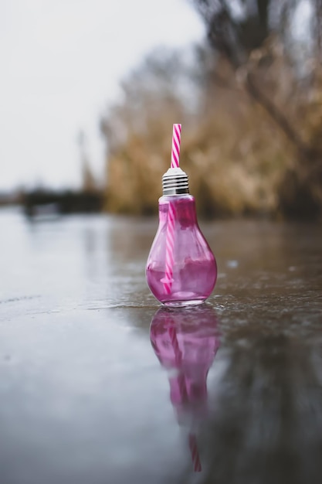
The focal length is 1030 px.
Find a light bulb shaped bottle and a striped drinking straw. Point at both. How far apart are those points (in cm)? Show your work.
Light bulb shaped bottle: at (180, 248), depth ≈ 118.3 cm
Striped drinking straw: at (171, 215), depth ≈ 119.3 cm
Gap across the image ≈ 4.0 cm
Depth gap = 119.3 − 118.3 = 1.0 cm
Straight-line distance = √(gap across the image² + depth gap²) = √(4.0² + 1.0²) = 4.1 cm
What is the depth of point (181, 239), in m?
1.189
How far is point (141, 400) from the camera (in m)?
0.850
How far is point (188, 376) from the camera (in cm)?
90.8
